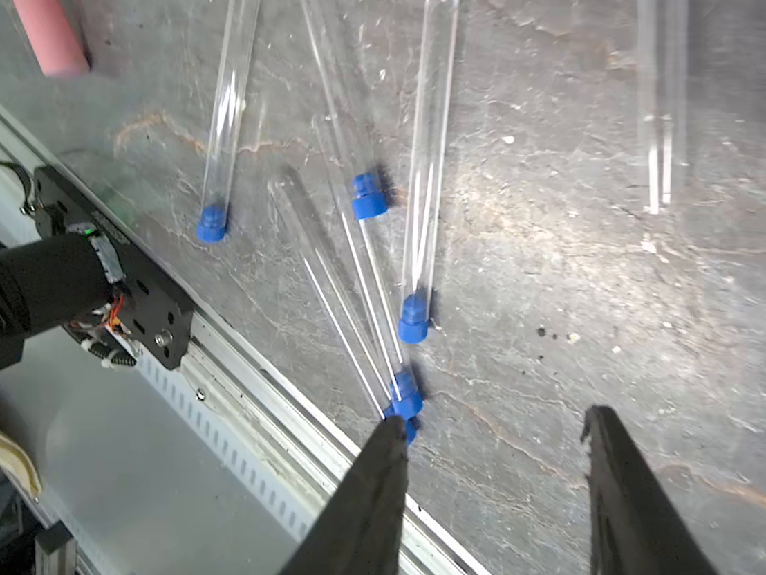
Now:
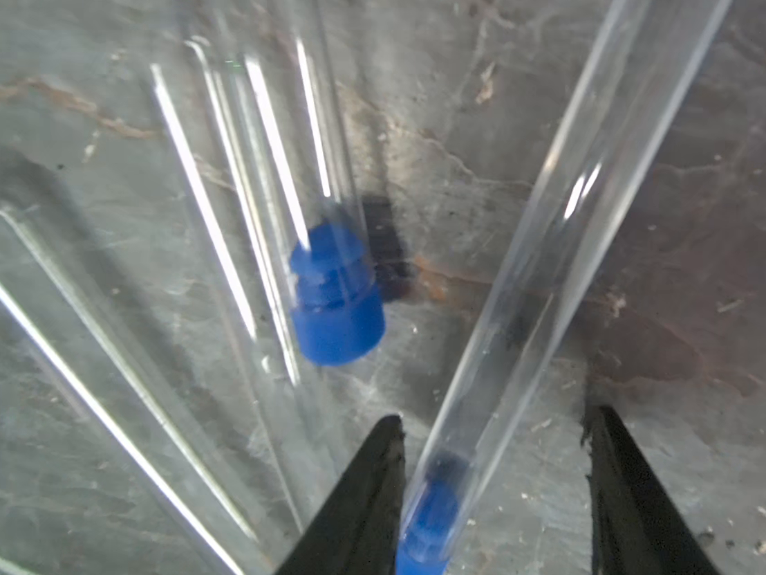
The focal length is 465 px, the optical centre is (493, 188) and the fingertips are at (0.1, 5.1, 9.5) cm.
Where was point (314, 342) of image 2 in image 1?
[359, 211]
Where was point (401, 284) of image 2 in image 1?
[394, 197]
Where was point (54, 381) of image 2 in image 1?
[295, 259]
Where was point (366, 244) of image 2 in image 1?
[378, 181]
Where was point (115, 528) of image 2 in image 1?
[311, 342]
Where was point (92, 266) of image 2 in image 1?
[306, 205]
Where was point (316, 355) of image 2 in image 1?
[360, 216]
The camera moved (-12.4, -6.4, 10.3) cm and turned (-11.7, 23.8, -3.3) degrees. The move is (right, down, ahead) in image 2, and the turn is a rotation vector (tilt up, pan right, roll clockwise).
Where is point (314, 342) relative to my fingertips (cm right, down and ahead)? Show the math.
Same point in image 1: (359, 211)
Lens distortion: small
Without the rotation = (359, 211) rotated by (11.7, -23.8, 3.3) degrees = (101, 91)
Disparity in y = 91 − 342 = -251 px
Pixels from centre = 91 − 188 = -97 px
Depth = (focal length × move down − pixels from centre × move ahead) ÷ disparity = (465 × (-6.4) − (-97) × 10.3) ÷ (-251) = (-2976 − (-999.1)) ÷ (-251) = -1976.9 ÷ (-251) = 7.9 cm
Right of the camera ≈ -3.0 cm
Down from the camera ≈ 2.4 cm
From the fingertips = (right, down, depth) − fingertips = (-3.0, 2.4, 7.9) − (0.1, 5.1, 9.5) = (-3.1, -2.7, -1.6) cm
Between the fingers? no
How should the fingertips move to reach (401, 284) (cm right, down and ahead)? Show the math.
Same point in image 1: (394, 197)
Lens distortion: small
Without the rotation = (394, 197) rotated by (11.7, -23.8, 3.3) degrees = (154, 78)
Disparity in x = 154 − 401 = -247 px
Pixels from centre = 154 − 493 = -339 px
Depth = (focal length × move right − pixels from centre × move ahead) ÷ disparity = (465 × (-12.4) − (-339) × 10.3) ÷ (-247) = (-5766 − (-3491.7)) ÷ (-247) = -2274.3 ÷ (-247) = 9.2 cm
Right of the camera = (x − centre x) × depth ÷ focal length = (401 − 493) × 9.2 ÷ 465 = -1.8 cm
Down from the camera = (y − centre y) × depth ÷ focal length = (284 − 188) × 9.2 ÷ 465 = 1.9 cm
From the fingertips = (right, down, depth) − fingertips = (-1.8, 1.9, 9.2) − (0.1, 5.1, 9.5) = (-1.9, -3.2, -0.3) cm
Between the fingers? no
